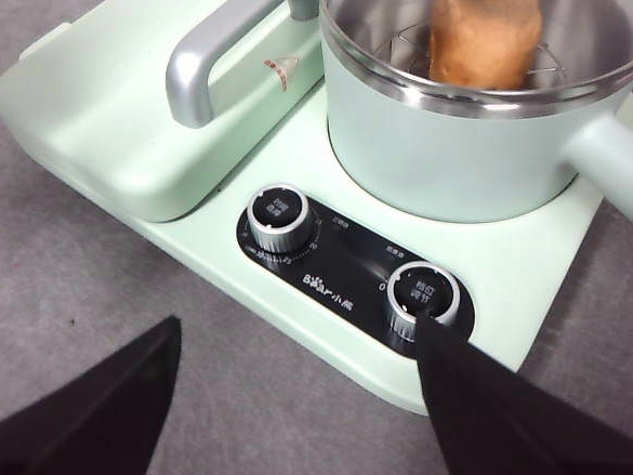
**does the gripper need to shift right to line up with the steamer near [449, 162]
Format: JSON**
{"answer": true}

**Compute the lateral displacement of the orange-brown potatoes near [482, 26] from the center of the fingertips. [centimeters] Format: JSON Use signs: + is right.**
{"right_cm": 8.9}

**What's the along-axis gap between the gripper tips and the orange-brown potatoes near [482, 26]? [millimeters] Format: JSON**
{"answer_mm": 147}

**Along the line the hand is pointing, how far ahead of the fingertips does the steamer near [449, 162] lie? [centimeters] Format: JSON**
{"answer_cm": 11.5}

